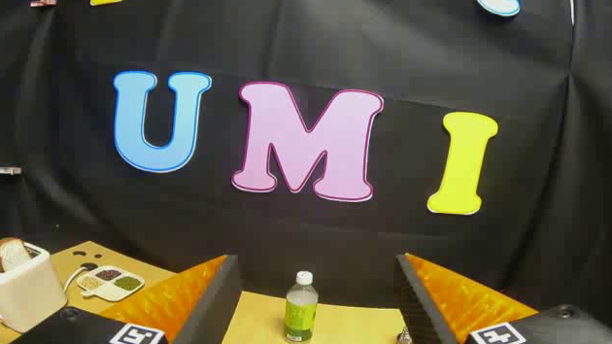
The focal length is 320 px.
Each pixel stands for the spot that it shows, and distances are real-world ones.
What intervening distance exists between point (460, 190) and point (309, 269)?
494 mm

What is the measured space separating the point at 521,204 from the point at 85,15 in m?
1.64

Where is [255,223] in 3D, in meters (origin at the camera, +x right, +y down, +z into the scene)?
(-0.141, 0.164, 0.868)

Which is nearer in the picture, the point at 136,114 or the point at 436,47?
the point at 436,47

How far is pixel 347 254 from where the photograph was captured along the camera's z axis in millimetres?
859

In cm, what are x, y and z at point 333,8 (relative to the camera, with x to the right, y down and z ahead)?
(6.9, -49.8, 74.3)

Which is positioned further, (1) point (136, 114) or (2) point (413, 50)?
(1) point (136, 114)

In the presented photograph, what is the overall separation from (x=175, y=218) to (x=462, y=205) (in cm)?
83.2

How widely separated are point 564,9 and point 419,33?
59.4 centimetres

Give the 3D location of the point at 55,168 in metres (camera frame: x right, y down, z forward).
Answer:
(-0.950, 0.023, 0.936)

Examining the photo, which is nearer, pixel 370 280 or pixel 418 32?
pixel 418 32

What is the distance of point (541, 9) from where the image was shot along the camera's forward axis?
2.201ft

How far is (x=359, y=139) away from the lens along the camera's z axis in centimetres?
80.1

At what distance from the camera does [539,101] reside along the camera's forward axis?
73.7cm

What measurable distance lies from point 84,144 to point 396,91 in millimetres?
1013

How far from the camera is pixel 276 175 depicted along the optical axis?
837 mm

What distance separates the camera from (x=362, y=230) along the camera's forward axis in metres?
0.84

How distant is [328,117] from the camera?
797 mm

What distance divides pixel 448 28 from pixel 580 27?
51.7 centimetres

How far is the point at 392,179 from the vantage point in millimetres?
813

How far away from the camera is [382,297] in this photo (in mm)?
877
